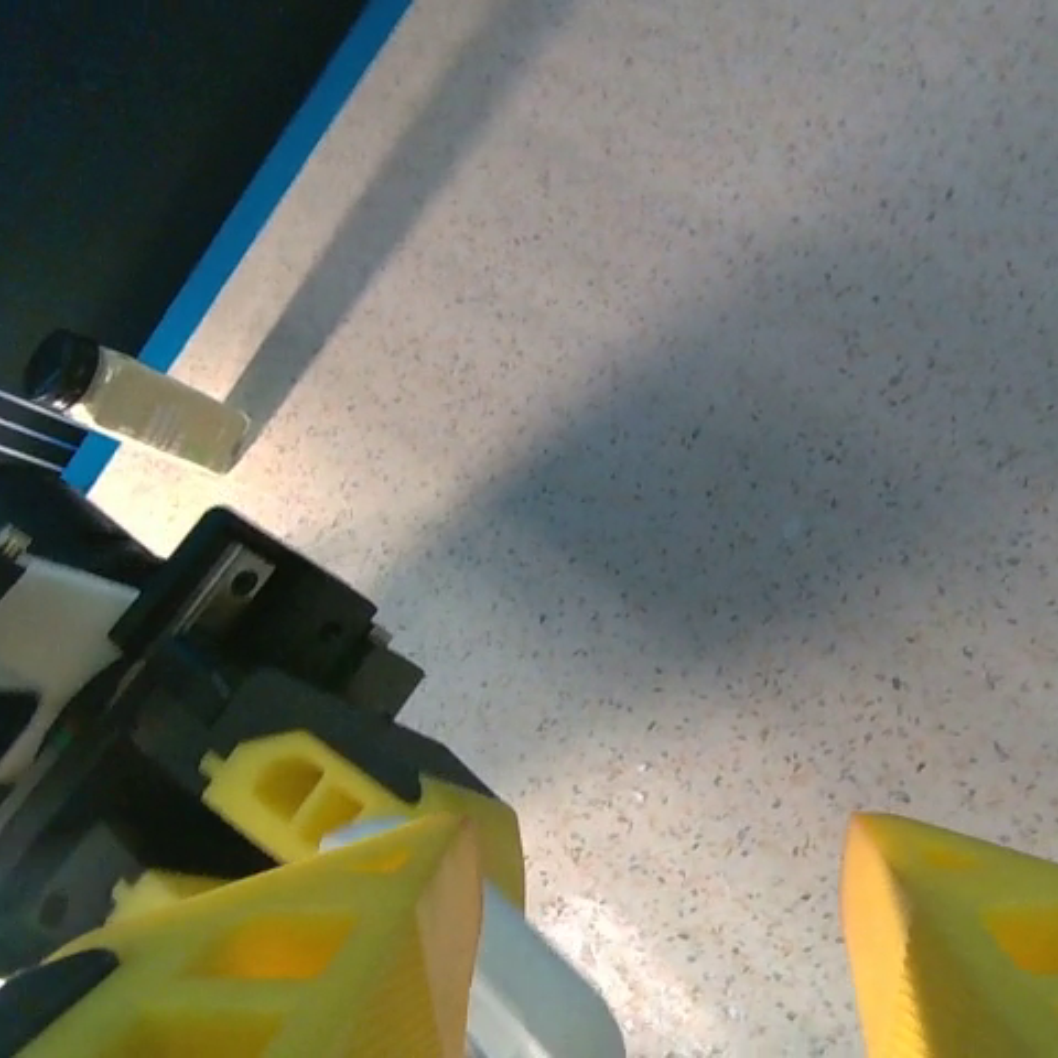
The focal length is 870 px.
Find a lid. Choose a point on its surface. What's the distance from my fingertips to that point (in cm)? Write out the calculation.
Where the fingertips would meet: at (659, 858), depth ≈ 9.3 cm
Lid: at (58, 375), depth ≈ 43.8 cm
Ahead = object depth - fingertip depth = 43.8 - 9.3 = 34.5 cm
Right of the fingertips ≈ -30.3 cm
Down from the fingertips ≈ -11.8 cm
Distance = √(ahead² + right² + down²) = √(34.5² + (-30.3)² + (-11.8)²) = 47.4 cm
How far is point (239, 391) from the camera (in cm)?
54.1
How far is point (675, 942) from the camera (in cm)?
31.1
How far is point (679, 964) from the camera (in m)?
0.308
